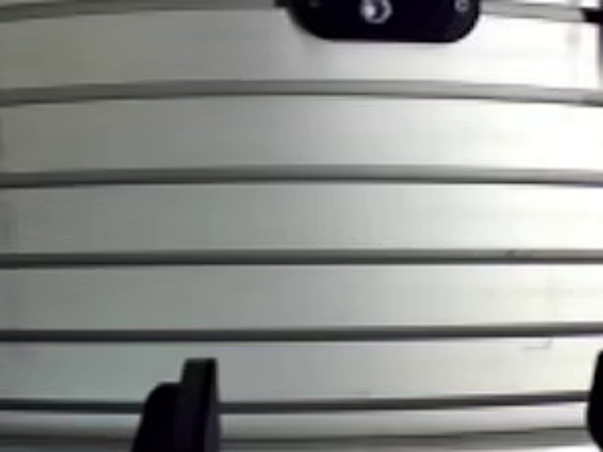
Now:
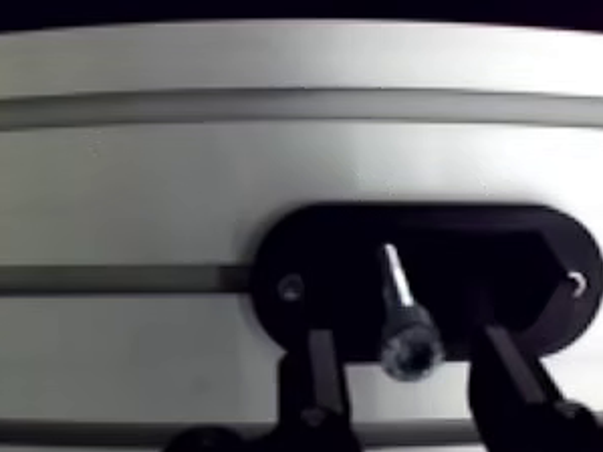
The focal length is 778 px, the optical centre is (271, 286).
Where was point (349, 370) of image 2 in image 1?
[344, 46]
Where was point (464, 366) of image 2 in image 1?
[407, 50]
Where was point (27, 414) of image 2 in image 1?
[165, 77]
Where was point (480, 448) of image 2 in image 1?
[418, 100]
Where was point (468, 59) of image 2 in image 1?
out of view
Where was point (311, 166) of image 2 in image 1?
out of view
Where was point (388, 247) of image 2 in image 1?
out of view
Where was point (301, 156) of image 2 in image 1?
out of view
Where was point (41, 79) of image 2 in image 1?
out of view
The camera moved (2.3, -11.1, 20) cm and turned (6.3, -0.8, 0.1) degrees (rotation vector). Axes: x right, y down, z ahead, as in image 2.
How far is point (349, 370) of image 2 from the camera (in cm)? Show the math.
Same point in image 1: (344, 46)
Lens distortion: too large to triangulate
Estimated depth ≈ 23.1 cm
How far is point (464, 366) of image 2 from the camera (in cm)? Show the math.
Same point in image 1: (407, 50)
Lens distortion: too large to triangulate
Estimated depth ≈ 23.1 cm
